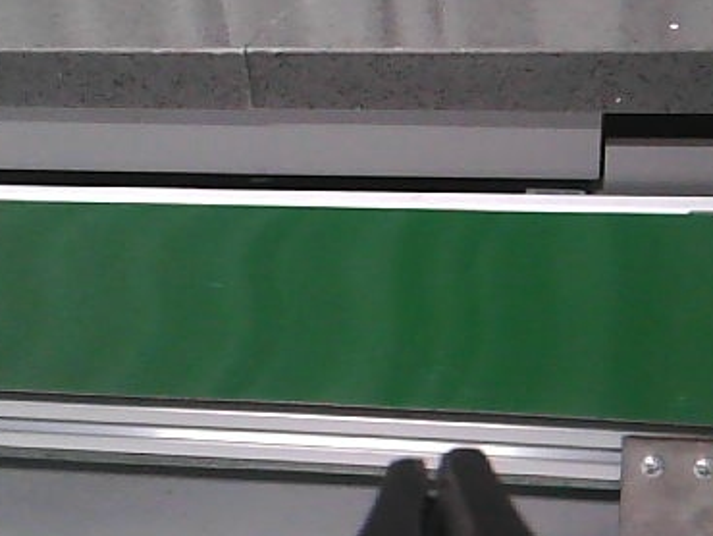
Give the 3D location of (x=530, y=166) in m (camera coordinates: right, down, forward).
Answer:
(0.115, -0.067, 0.617)

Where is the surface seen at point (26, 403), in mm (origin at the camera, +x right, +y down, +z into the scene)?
(-112, 46, 335)

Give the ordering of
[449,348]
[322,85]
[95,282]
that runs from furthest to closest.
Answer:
1. [322,85]
2. [95,282]
3. [449,348]

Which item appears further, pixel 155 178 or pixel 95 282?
pixel 155 178

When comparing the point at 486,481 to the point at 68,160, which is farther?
the point at 68,160

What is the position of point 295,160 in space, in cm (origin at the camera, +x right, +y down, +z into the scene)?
(-4.1, -7.2, 64.4)

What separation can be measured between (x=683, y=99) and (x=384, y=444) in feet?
1.14

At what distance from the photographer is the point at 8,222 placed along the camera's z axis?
45.6 cm

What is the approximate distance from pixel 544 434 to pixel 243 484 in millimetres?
144

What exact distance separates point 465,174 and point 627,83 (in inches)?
4.80

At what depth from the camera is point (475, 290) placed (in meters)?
0.37

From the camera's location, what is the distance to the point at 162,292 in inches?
15.32

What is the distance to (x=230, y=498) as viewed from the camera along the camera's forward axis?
38.5 cm

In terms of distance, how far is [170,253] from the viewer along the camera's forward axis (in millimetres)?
419

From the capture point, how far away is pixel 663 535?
30.3 cm

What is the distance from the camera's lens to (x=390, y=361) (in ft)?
1.09

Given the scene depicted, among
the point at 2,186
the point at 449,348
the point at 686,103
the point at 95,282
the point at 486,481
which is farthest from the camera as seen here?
the point at 2,186

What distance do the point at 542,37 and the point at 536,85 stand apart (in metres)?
0.04

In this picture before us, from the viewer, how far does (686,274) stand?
0.37 meters

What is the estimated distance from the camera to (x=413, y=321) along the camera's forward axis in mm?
355

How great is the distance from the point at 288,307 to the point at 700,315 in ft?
0.51

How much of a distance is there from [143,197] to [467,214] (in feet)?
0.96

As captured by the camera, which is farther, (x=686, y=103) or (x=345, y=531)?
(x=686, y=103)
